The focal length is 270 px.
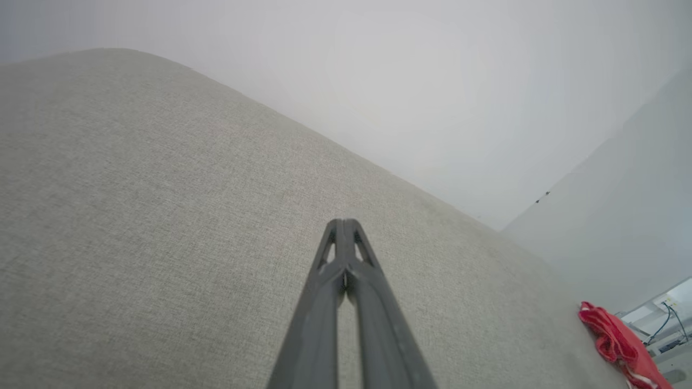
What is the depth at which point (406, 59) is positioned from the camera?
22.99 inches

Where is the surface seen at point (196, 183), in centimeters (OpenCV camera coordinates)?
(-13.7, 0.1, 24.4)

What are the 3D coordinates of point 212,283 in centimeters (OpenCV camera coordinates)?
(-9.4, 7.2, 18.9)

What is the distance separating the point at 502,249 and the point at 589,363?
0.203 meters

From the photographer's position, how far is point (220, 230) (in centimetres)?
22.1

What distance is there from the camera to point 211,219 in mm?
225

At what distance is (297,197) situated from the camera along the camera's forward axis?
298 mm

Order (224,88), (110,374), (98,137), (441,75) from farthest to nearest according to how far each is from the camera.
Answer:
(441,75)
(224,88)
(98,137)
(110,374)

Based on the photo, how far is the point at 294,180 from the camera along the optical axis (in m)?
0.320

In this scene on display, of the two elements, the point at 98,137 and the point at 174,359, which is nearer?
the point at 174,359

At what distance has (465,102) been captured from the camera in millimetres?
637

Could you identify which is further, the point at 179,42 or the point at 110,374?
the point at 179,42

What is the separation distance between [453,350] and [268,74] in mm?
613

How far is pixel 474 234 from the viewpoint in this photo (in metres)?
0.476

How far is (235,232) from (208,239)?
22 mm

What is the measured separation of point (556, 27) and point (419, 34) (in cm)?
28.8

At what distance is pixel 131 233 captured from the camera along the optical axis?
0.603 ft

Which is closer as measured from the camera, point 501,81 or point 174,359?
point 174,359

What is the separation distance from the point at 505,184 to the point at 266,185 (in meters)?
0.725

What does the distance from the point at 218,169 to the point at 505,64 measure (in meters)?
0.635

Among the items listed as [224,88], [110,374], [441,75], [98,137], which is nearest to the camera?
[110,374]

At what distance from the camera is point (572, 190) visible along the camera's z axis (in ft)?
2.551

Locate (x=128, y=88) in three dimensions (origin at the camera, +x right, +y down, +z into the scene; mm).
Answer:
(-262, -114, 314)
